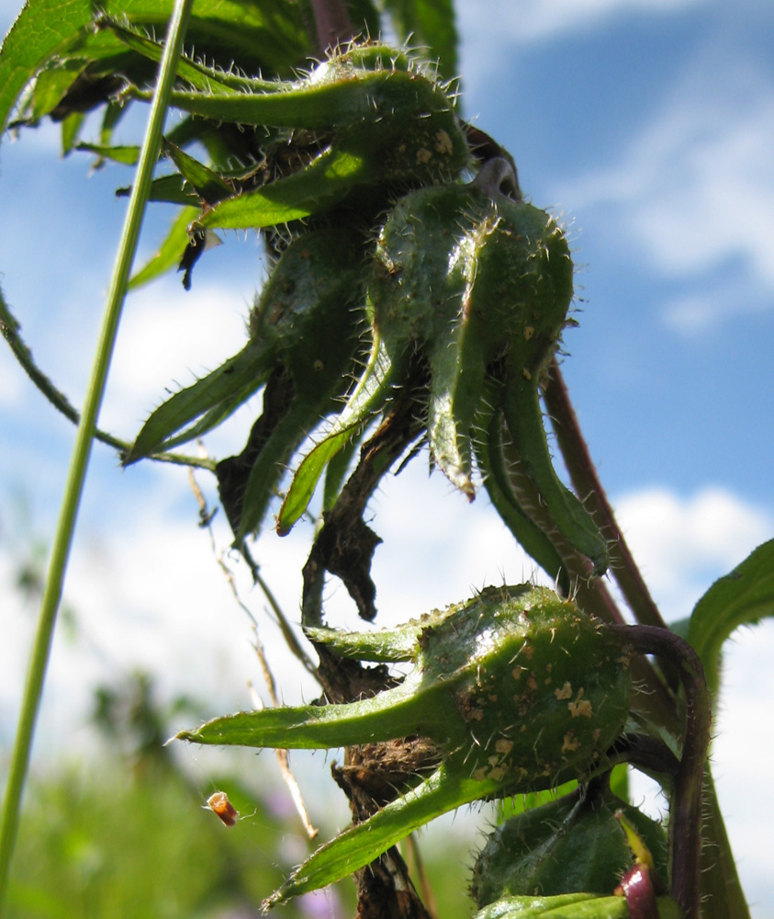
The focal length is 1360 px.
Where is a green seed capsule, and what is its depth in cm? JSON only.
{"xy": [468, 706], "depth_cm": 7.3}
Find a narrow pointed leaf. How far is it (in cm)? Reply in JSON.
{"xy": [379, 832], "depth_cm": 7.3}
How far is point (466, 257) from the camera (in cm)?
7.8
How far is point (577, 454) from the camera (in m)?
0.10
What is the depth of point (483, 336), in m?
0.08
